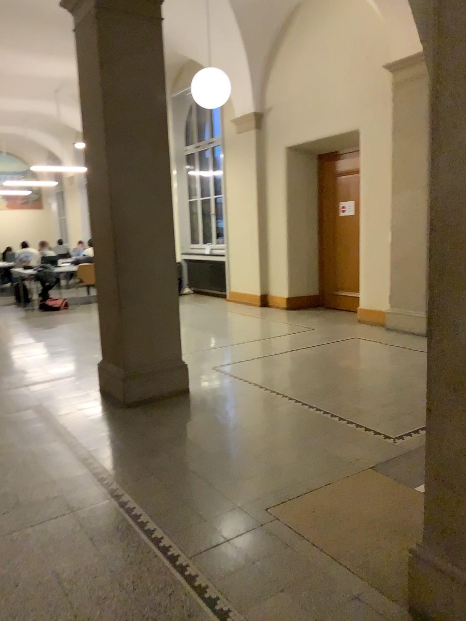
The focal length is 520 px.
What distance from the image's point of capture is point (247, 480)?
9.54ft

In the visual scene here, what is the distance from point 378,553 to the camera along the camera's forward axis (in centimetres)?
222

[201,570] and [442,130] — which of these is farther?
[201,570]

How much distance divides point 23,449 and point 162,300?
61.5 inches

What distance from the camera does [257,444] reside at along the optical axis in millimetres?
3379

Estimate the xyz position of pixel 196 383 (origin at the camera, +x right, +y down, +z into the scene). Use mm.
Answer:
(-337, 676, 4778)

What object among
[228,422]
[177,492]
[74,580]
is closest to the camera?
[74,580]

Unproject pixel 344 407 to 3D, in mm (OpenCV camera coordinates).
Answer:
(855, 745, 3957)

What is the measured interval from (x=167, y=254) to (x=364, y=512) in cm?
259

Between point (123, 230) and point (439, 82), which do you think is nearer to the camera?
point (439, 82)

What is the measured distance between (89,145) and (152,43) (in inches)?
37.0

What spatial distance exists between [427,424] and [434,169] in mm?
843

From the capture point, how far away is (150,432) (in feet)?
12.0

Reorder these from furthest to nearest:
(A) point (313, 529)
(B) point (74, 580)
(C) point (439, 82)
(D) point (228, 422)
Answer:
(D) point (228, 422)
(A) point (313, 529)
(B) point (74, 580)
(C) point (439, 82)

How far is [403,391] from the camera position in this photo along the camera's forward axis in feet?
13.8

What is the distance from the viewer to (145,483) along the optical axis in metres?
2.92

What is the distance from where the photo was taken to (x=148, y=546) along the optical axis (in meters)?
2.34

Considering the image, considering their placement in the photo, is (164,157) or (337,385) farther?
(337,385)

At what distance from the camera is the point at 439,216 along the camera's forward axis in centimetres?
158

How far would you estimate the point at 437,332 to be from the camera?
165 cm

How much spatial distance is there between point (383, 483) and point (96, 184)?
121 inches

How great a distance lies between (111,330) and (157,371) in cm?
53

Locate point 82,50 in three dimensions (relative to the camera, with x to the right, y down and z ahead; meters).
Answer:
(-1.20, -2.06, 4.07)
